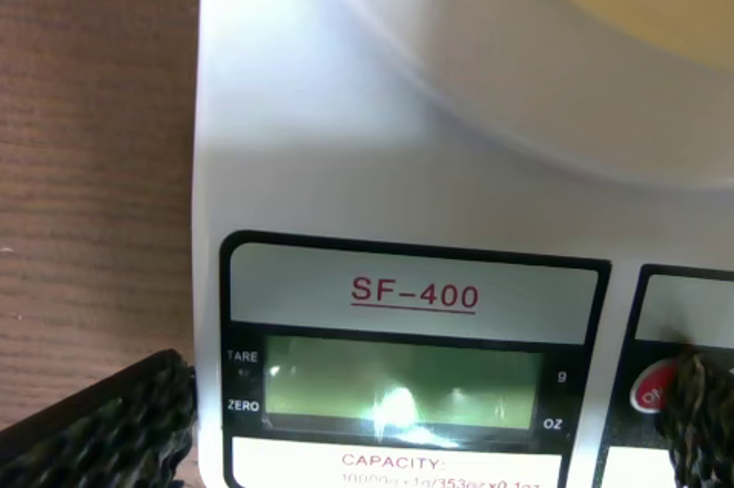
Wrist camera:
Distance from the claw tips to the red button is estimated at 4.2cm.
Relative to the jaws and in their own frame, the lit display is 0.5cm left, 0.2cm up and 0.2cm back.
